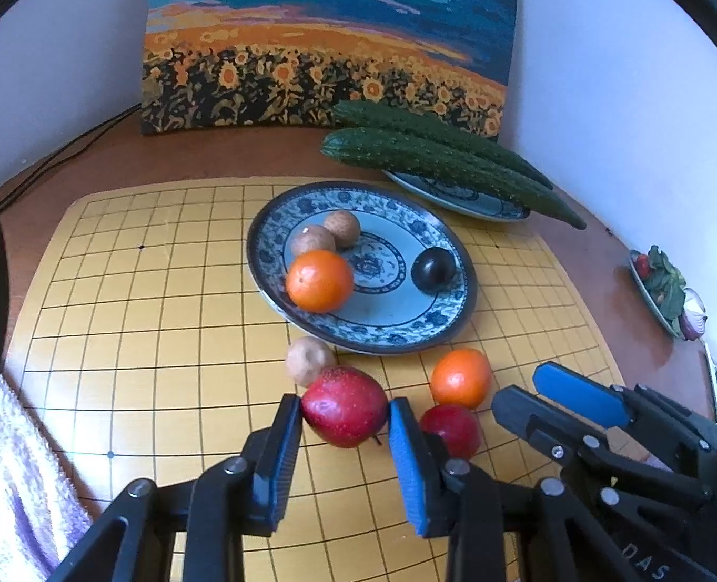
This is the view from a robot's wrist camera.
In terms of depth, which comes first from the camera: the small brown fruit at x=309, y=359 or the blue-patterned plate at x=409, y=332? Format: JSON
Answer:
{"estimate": "small brown fruit"}
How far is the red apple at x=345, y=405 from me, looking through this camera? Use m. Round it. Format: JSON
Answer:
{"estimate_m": 0.11}
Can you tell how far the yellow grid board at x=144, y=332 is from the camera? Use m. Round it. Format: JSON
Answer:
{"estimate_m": 0.15}
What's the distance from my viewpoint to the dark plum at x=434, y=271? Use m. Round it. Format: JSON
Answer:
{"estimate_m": 0.19}
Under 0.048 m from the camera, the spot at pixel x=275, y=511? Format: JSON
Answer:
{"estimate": false}
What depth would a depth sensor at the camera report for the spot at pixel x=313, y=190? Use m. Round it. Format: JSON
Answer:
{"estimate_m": 0.23}
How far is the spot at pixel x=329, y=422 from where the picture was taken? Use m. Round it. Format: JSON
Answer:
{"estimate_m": 0.10}
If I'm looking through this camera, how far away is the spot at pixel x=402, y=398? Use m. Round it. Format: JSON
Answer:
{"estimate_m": 0.11}
